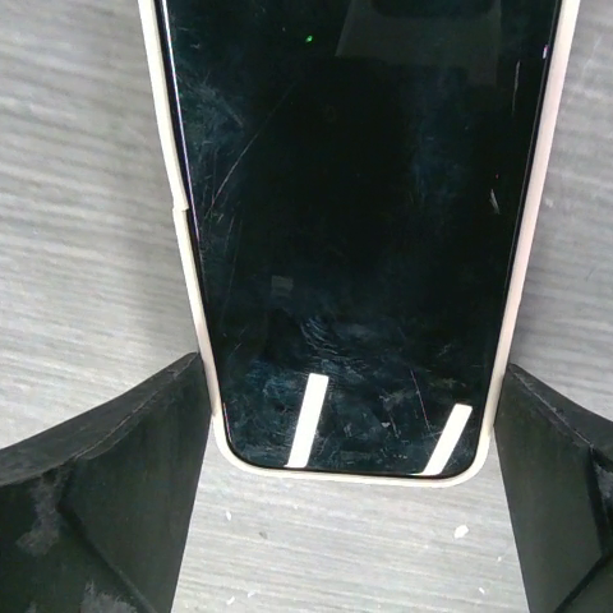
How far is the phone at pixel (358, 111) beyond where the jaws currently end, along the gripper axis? 0.009 m
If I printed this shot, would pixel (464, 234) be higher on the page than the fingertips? yes
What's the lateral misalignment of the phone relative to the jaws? 0.002 m to the right
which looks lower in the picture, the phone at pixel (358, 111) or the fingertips the fingertips
